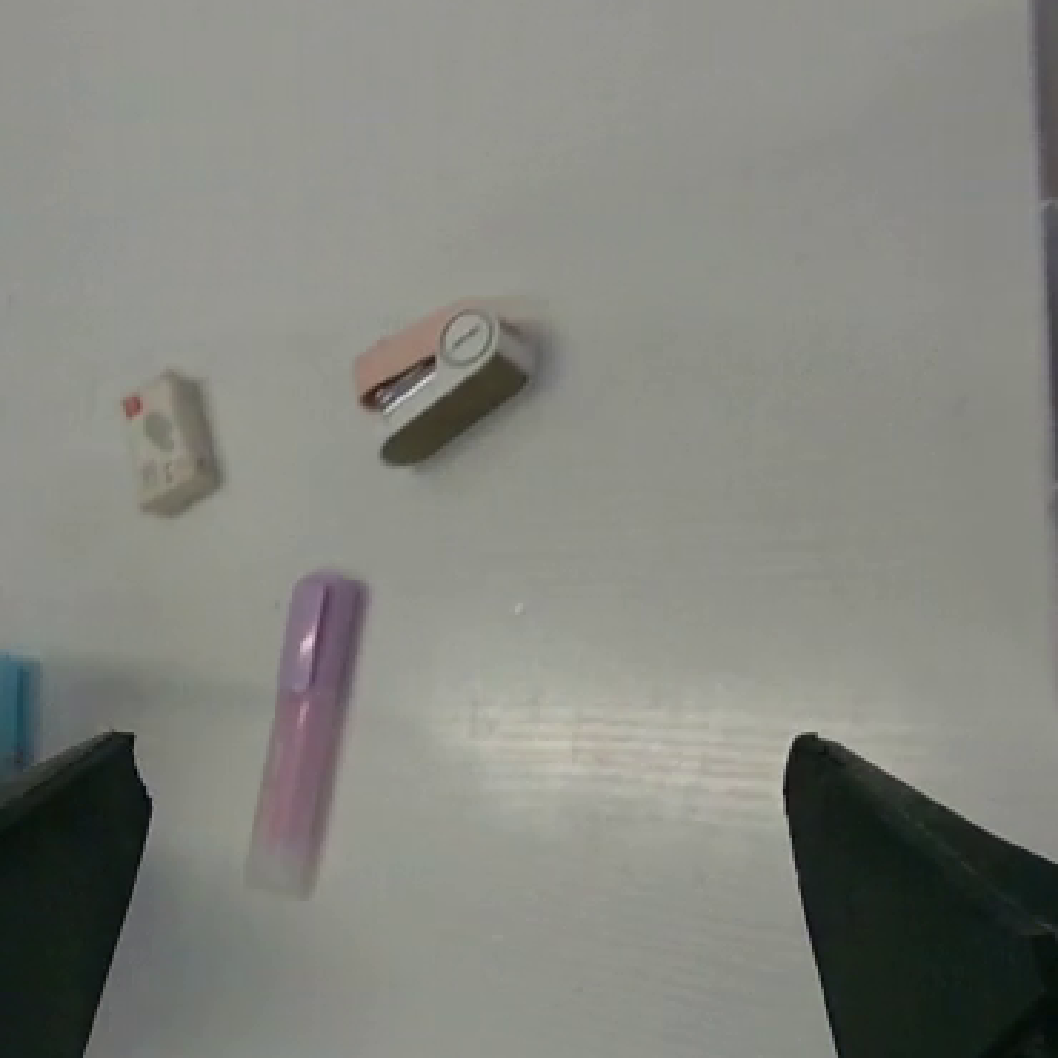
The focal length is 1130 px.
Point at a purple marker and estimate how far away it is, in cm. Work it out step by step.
Location: (324, 604)
Endpoints: (279, 890), (332, 572)
Size in pixels = √((332 − 279)² + (890 − 572)²) = 322 px
Real size ≈ 11.8 cm
Distance from the camera = focal length × real size / size in pixels = 1130 × 11.8 / 322 = 41.4 cm
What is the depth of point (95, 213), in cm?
53.3
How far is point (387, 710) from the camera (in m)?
0.401
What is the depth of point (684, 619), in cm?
35.2
